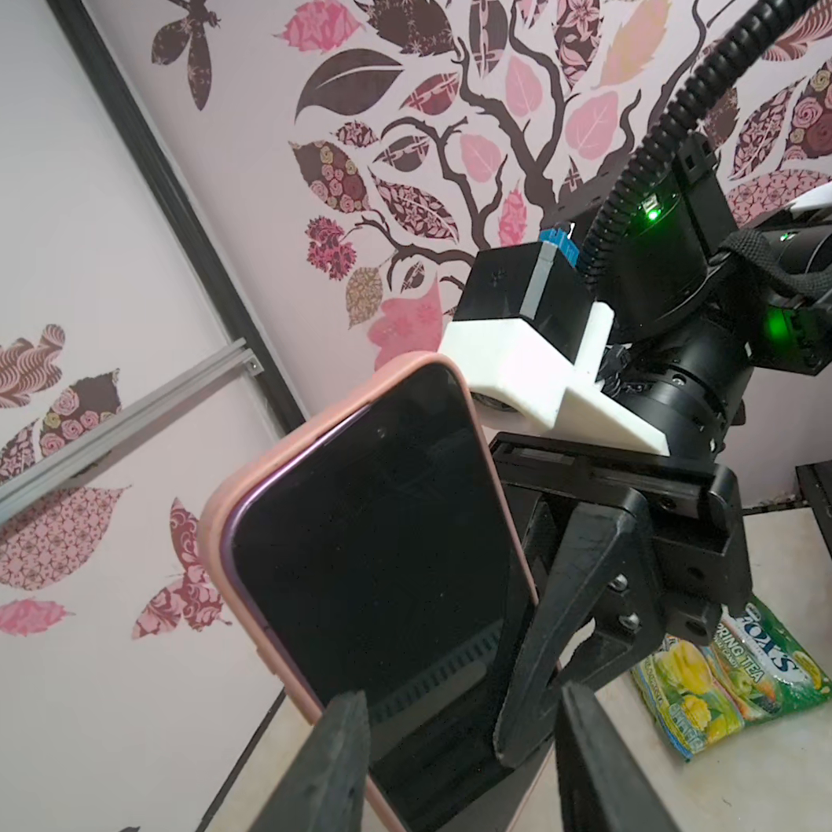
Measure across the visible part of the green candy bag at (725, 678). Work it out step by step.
Physical size: about 14.7 cm
Endpoints: (651, 713), (799, 645)
Apparent size = sqrt((799 - 651)^2 + (713 - 645)^2) = 163 px
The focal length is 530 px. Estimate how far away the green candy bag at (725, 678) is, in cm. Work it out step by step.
Distance from the camera = focal length * physical size / apparent size = 530 * 14.7 / 163 = 47.8 cm
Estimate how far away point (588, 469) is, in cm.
19.6
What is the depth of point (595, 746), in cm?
7.6
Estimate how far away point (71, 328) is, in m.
0.656
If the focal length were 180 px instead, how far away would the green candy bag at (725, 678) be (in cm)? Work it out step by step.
Distance from the camera = focal length * physical size / apparent size = 180 * 14.7 / 163 = 16.2 cm
